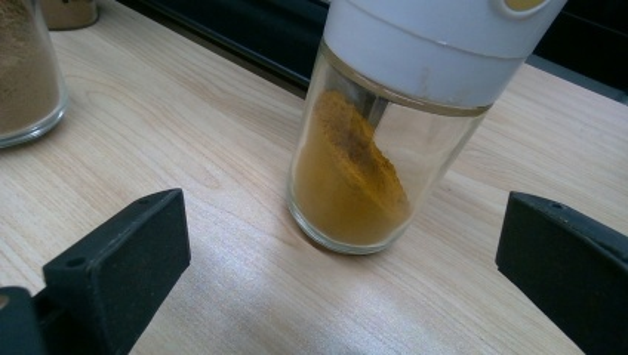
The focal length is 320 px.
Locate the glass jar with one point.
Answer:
(371,148)

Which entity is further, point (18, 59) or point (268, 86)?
point (268, 86)

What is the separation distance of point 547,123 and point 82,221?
10.23 inches

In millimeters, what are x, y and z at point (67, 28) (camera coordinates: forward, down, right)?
(167, -78, -128)

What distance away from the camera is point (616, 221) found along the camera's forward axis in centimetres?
15.3

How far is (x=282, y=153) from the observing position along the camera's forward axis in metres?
0.13

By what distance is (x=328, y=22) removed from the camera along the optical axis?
70 mm

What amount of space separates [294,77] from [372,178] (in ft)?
0.35

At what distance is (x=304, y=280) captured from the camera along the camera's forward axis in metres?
0.09

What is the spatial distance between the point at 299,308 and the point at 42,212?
7.7cm

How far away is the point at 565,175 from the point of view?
0.17 meters

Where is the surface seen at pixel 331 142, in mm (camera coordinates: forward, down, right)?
(79, -9, 4)

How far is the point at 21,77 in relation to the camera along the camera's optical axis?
9.4cm

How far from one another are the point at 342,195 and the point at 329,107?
2.4cm

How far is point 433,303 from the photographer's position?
0.319 ft

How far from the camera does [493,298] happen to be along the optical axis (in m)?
0.10

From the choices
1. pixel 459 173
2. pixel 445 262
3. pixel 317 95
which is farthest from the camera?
pixel 459 173

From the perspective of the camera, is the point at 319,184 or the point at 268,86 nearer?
the point at 319,184
